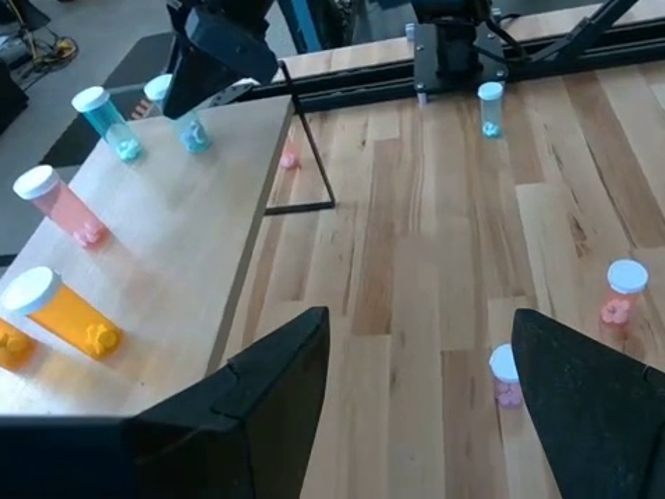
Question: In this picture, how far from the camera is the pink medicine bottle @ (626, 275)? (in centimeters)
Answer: 33.1 cm.

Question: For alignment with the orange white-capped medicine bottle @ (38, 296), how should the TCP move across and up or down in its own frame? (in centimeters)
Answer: Left: 18.8 cm; down: 4.3 cm.

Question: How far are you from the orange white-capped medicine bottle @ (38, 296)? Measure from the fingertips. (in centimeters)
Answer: 22.1 cm.

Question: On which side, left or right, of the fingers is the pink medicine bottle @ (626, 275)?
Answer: Right.

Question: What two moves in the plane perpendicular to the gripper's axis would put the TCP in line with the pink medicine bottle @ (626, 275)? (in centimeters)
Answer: Right: 16.4 cm; down: 7.4 cm.

